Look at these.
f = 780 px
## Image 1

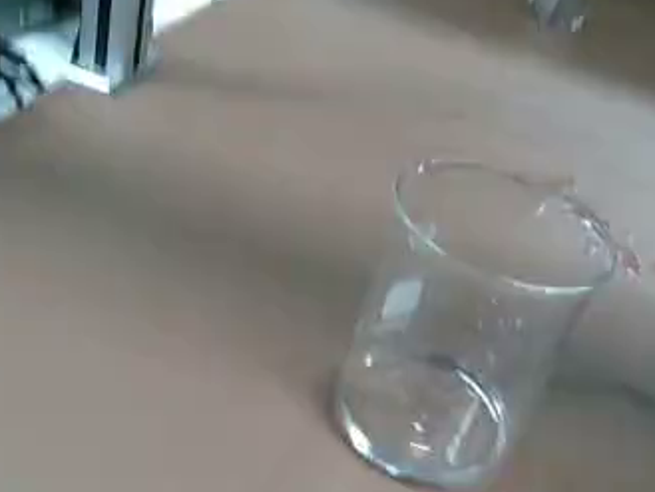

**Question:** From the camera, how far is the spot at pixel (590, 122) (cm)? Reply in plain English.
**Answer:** The distance from the camera to the spot at pixel (590, 122) is 78.0 centimetres.

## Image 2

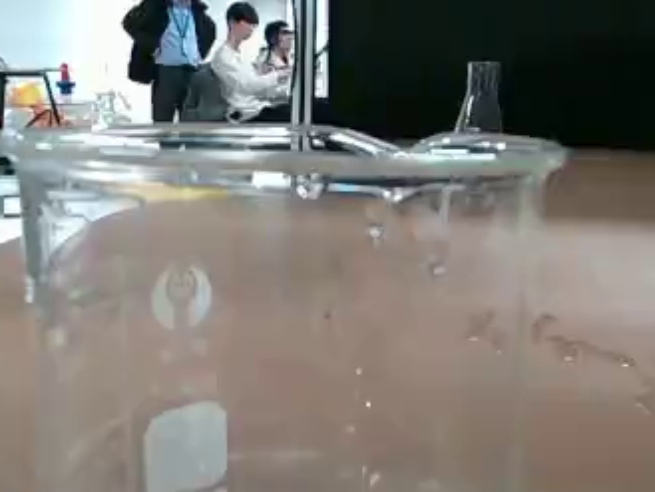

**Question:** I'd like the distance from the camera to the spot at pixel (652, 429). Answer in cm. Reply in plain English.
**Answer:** The distance from the camera to the spot at pixel (652, 429) is 30.0 centimetres.

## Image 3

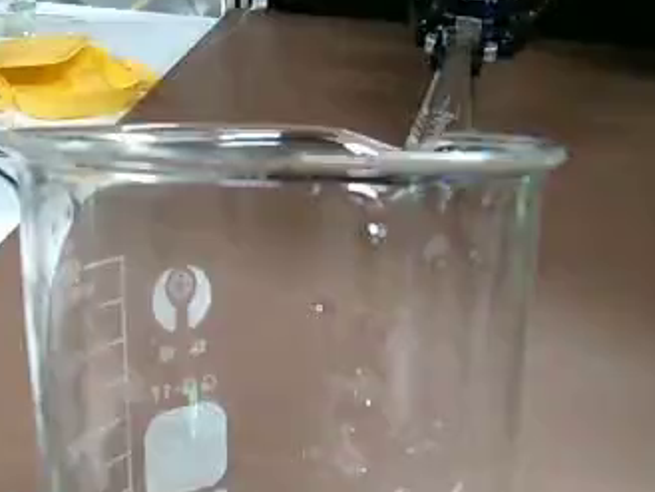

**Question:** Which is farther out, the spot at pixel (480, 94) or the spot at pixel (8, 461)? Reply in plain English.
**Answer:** For the spot at pixel (480, 94) versus the spot at pixel (8, 461), the deeper object is the spot at pixel (480, 94).

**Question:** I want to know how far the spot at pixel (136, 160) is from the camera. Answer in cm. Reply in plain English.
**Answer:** The distance from the camera to the spot at pixel (136, 160) is 13.3 centimetres.

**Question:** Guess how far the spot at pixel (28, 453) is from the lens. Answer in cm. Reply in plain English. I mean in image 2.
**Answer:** The distance between the lens and the spot at pixel (28, 453) is 26.9 centimetres.

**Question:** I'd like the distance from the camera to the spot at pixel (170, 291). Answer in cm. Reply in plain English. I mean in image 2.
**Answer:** The estimated depth of the spot at pixel (170, 291) from the camera is 12.9 centimetres.

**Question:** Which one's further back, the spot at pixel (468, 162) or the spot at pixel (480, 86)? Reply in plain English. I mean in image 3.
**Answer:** Between the spot at pixel (468, 162) and the spot at pixel (480, 86), the one lying at greater depth is the spot at pixel (480, 86).

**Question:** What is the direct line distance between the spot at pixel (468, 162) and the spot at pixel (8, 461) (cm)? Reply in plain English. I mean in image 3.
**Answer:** The spot at pixel (468, 162) and the spot at pixel (8, 461) sit about 38.5 centimetres from each other.

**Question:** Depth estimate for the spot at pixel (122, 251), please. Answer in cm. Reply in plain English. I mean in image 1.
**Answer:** Relative to the camera, the spot at pixel (122, 251) sits at a depth of 43.3 centimetres.

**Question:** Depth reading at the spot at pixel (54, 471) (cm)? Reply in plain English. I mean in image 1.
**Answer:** From the lens, the spot at pixel (54, 471) is about 30.6 centimetres away.

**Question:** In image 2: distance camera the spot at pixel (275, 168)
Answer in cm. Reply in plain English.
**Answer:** The camera sees the spot at pixel (275, 168) at a depth of 12.6 centimetres.

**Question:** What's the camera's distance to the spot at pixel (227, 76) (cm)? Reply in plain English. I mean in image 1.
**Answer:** The z-distance from the camera to the spot at pixel (227, 76) is 66.5 centimetres.

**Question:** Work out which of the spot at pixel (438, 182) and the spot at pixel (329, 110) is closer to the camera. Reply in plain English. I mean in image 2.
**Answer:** In the depth comparison of the spot at pixel (438, 182) and the spot at pixel (329, 110), the closer one is the spot at pixel (438, 182).

